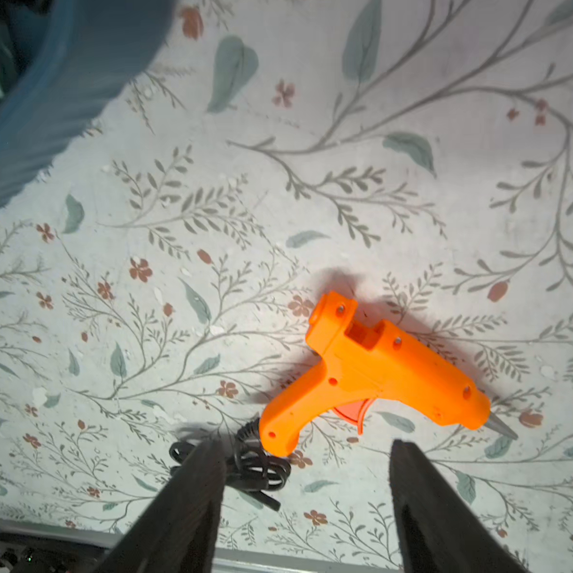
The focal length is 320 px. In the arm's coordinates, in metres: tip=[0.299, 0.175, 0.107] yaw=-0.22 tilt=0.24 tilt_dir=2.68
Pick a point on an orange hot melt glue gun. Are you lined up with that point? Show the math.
Orange hot melt glue gun: pixel (375, 363)
Going straight down, the gripper lands at: (344, 320)
Error right in the picture ≈ 0.018 m
Error up in the picture ≈ -0.020 m
Picture right, in the arm's axes = (cos(yaw), sin(yaw)) = (cos(-0.22), sin(-0.22)) = (0.976, -0.218)
Picture up, in the arm's axes = (-sin(yaw), cos(yaw)) = (0.218, 0.976)
Move = error right · picture right + error up · picture up = 0.018 · (0.976, -0.218) + (-0.020) · (0.218, 0.976) = (0.013, -0.023) m
Target = tip + move = (0.299, 0.175) + (0.013, -0.023) = (0.312, 0.152) m
Distance to move = √(0.013² + (-0.023)²) = 0.026 m
Lined up (within 0.02 m)? 0.026 ≥ 0.02, so no
